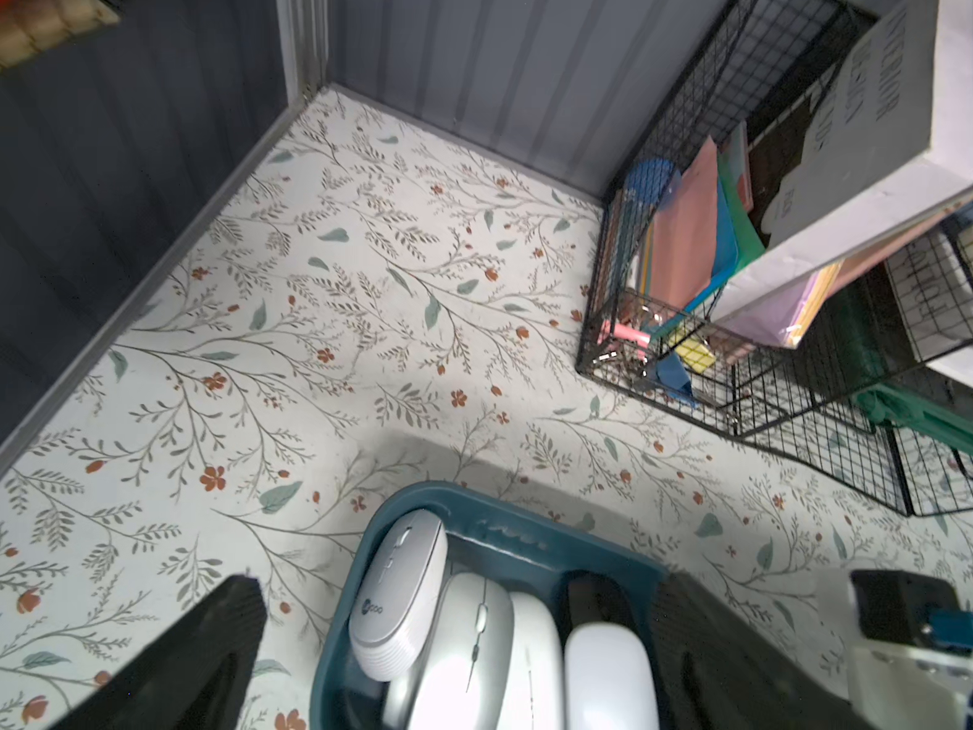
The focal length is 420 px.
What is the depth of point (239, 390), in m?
0.35
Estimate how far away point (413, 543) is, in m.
0.24
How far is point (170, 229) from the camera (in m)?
0.43
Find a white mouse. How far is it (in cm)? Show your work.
Location: (397, 599)
Opposite edges: (361, 583), (436, 605)
Apparent size = √((436 - 361)² + (605 - 583)²) = 78 px
Actual size ≈ 4.3 cm
Depth = focal length × actual size / apparent size = 420 × 4.3 / 78 = 23.2 cm
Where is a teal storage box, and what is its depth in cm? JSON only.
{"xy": [512, 546], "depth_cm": 32.1}
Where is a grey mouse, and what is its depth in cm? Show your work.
Location: (462, 682)
Opposite edges: (427, 647), (508, 668)
Apparent size = √((508 - 427)² + (668 - 647)²) = 84 px
Actual size ≈ 4.7 cm
Depth = focal length × actual size / apparent size = 420 × 4.7 / 84 = 23.5 cm
